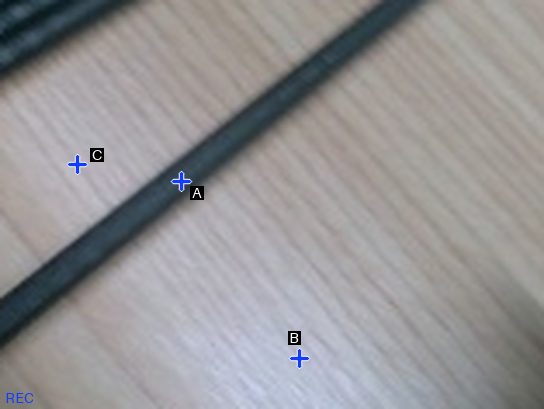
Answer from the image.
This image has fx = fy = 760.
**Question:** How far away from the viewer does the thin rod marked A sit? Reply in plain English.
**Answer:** The thin rod marked A is at a depth of 10.6 centimeters.

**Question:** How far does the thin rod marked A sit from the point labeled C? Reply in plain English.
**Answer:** From the point labeled C to the thin rod marked A it is 1.5 centimeters.

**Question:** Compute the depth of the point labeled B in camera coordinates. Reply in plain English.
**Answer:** Measured from the camera, the point labeled B is 9.9 centimeters away.

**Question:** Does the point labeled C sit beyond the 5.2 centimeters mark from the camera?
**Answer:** Yes

